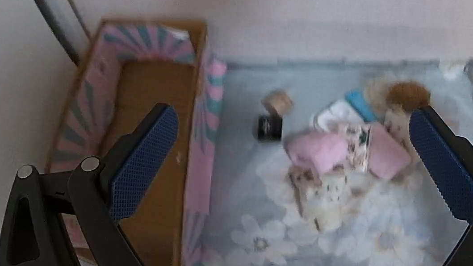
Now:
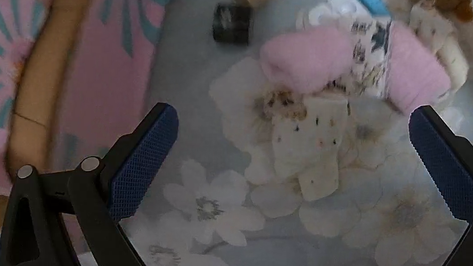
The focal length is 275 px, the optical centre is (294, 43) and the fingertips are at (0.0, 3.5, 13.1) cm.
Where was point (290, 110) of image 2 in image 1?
[311, 182]
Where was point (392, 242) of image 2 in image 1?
[379, 257]
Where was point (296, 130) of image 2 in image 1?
[316, 193]
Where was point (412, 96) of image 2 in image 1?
[385, 168]
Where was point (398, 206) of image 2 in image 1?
[381, 235]
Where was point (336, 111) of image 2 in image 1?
[339, 181]
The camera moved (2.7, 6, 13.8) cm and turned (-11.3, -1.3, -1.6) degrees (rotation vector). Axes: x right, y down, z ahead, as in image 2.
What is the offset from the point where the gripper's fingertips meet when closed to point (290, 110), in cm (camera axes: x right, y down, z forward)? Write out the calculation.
In image 1: (311, 182)
Lens distortion: too large to triangulate
Depth by eye ≈ 21.8 cm
Right of the camera = (x − centre x) × depth / focal length = (290 − 294) × 21.8 / 275 = -0.3 cm
Down from the camera = (y − centre y) × depth / focal length = (110 − 43) × 21.8 / 275 = 5.3 cm
Offset = (right, down, depth) − fingertips = (-0.3, 5.3, 21.8) − (0.0, 3.5, 13.1) = (-0.3, 1.8, 8.7) cm
If I closed now, would that point be between the fingertips? no
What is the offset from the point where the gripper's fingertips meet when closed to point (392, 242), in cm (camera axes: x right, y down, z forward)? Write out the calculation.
In image 1: (379, 257)
Lens distortion: too large to triangulate
Depth by eye ≈ 17.3 cm
Right of the camera ≈ 8.1 cm
Down from the camera ≈ 16.4 cm
Offset = (right, down, depth) − fingertips = (8.1, 16.4, 17.3) − (0.0, 3.5, 13.1) = (8.1, 12.9, 4.2) cm
If I closed now, would that point be between the fingertips? no
